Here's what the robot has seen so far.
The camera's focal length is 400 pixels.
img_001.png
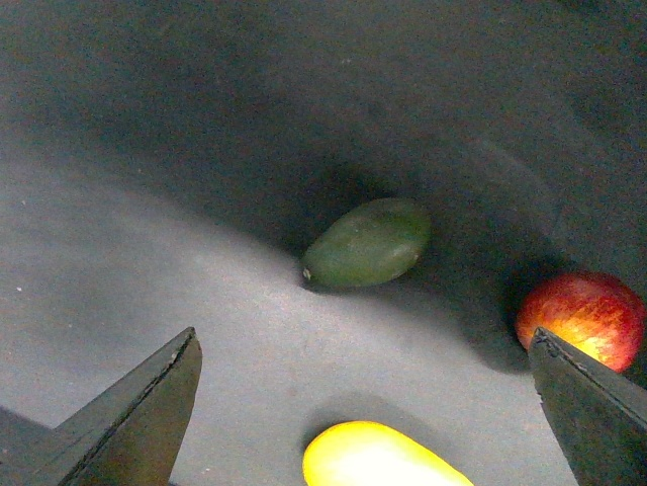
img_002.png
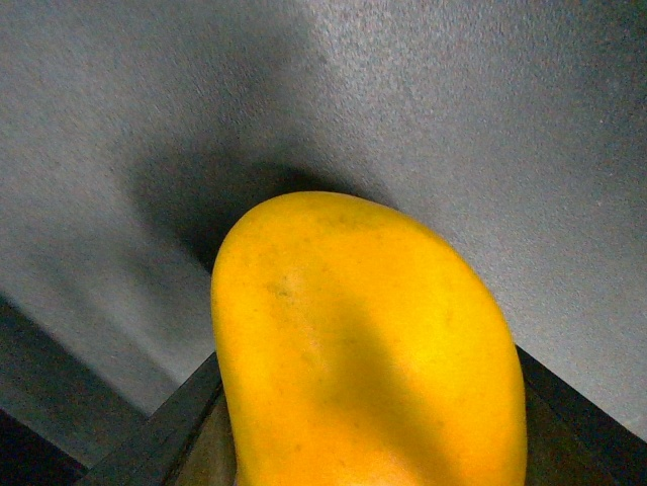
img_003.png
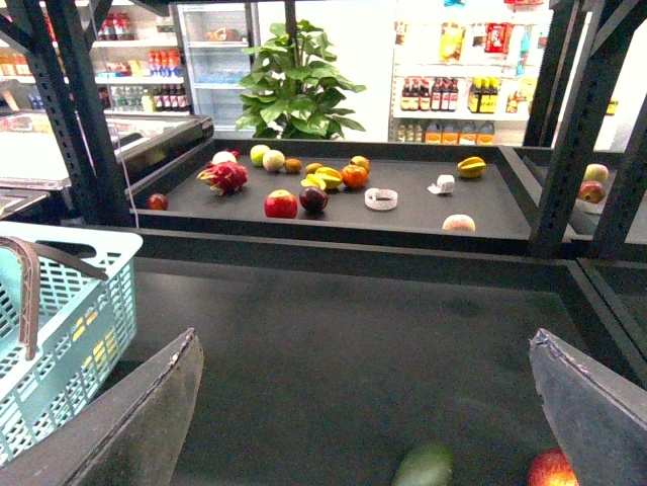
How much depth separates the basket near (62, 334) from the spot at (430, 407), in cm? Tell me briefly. Close to 13.2 cm.
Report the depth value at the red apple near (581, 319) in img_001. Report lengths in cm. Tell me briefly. The red apple near (581, 319) in img_001 sits about 26.5 cm away.
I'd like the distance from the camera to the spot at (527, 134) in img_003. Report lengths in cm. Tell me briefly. That's 173.5 cm.
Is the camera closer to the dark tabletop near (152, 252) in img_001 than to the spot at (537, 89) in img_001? Yep.
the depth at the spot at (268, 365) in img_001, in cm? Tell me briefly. Looks like 28.7 cm.
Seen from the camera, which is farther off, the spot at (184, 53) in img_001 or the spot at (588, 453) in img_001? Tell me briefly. It would be the spot at (184, 53) in img_001.
